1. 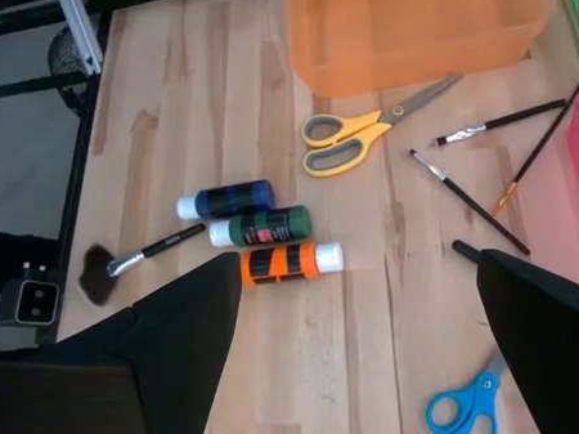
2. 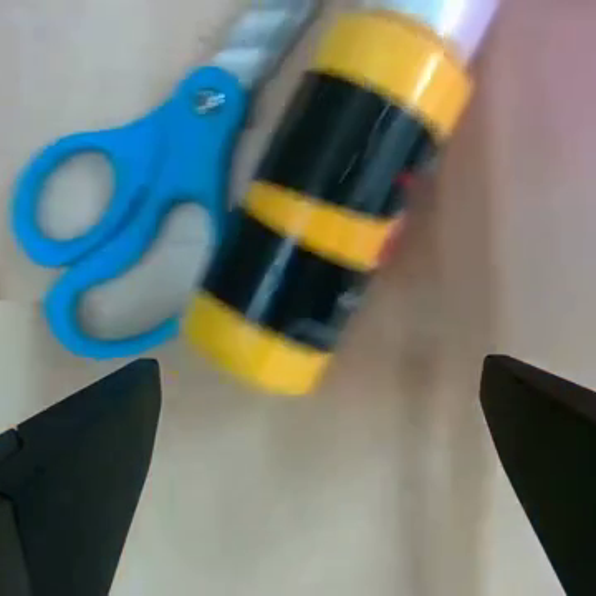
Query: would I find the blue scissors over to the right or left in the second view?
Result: left
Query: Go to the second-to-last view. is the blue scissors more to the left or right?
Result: right
